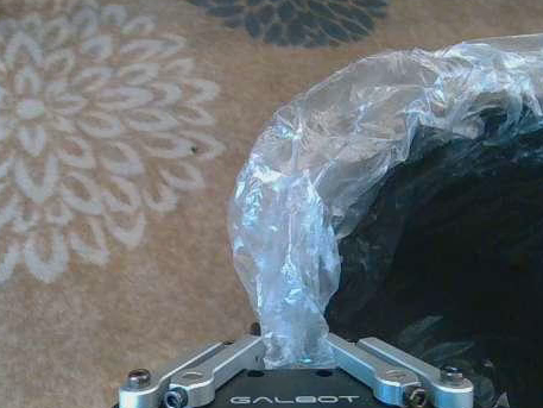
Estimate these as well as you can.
Tell me how far into the scene point column 64, row 158 sits, measured from the camera. Answer in a sentence.
Measured from the camera, point column 64, row 158 is 20.4 inches away.
38 inches — is point column 185, row 293 closer than that to the camera? Return a boolean.
true
What distance separates point column 64, row 339 from the camera? Answer in a sentence.
Looking through the camera, point column 64, row 339 is about 16.4 inches away.
Let me know the depth of point column 43, row 401. Answer in a sentence.
From the look of it, point column 43, row 401 is 15.2 inches from the camera.
Would point column 174, row 39 be farther from the viewpoint than point column 16, row 174? Return a boolean.
true
What is the direct line distance between point column 64, row 339 and point column 16, row 174? Answer in a sentence.
The 3D distance between point column 64, row 339 and point column 16, row 174 comes to 7.7 inches.
